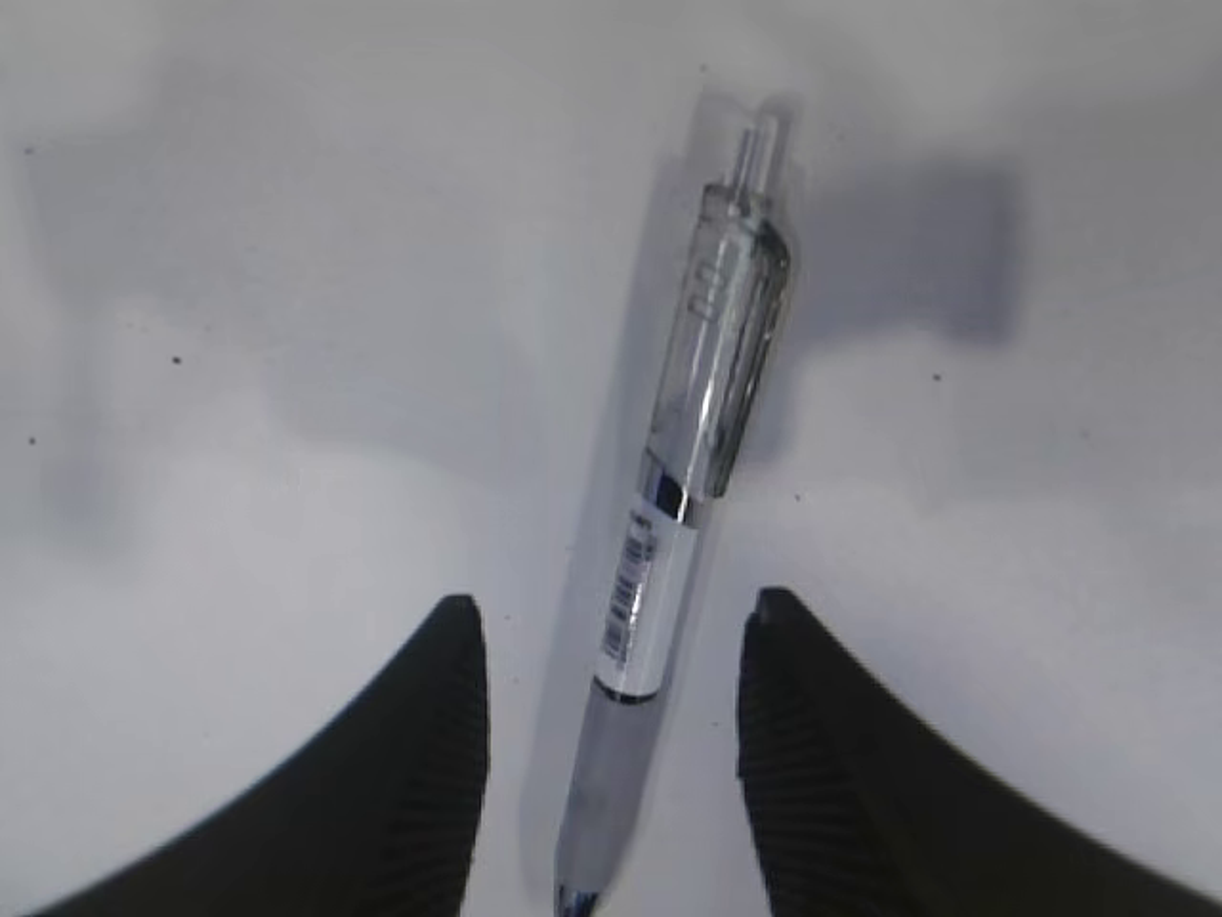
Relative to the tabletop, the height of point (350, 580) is 0 inches.
